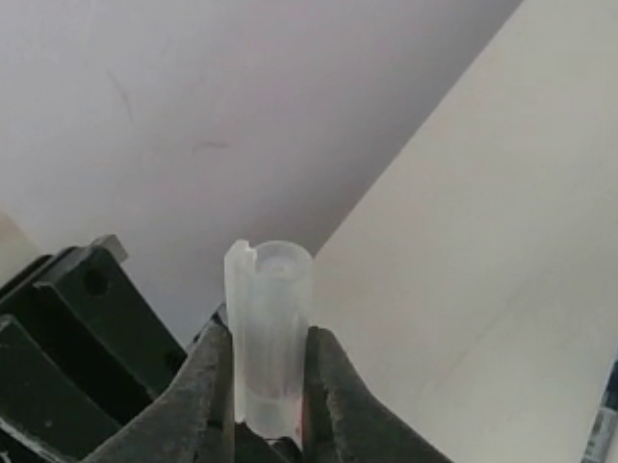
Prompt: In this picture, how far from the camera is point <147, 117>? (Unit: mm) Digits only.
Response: 698

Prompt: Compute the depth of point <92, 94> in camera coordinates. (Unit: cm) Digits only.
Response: 67.4

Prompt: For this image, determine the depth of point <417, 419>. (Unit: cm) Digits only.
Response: 53.8

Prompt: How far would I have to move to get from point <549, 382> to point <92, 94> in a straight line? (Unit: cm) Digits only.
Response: 43.4

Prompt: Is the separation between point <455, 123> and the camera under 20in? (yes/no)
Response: no

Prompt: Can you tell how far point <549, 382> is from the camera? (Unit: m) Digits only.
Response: 0.478

